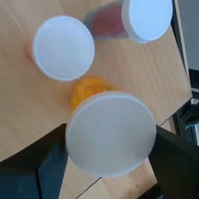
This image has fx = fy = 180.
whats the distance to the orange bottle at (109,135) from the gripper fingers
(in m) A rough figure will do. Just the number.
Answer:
0.02
